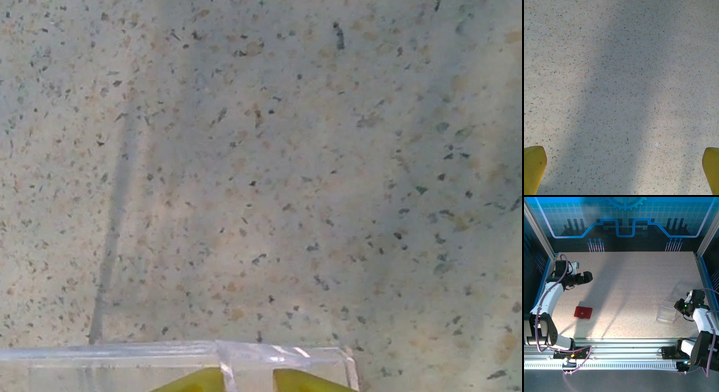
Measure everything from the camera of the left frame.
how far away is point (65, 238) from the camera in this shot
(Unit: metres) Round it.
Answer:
Depth: 0.18 metres.
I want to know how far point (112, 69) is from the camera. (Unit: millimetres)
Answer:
That's 171 millimetres.
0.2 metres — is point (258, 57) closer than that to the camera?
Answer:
Yes
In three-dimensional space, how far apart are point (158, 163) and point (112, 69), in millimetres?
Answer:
About 39 millimetres.
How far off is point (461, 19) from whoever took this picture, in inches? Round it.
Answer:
Its depth is about 5 inches.
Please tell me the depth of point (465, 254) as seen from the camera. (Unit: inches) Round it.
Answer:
The depth is 5 inches.
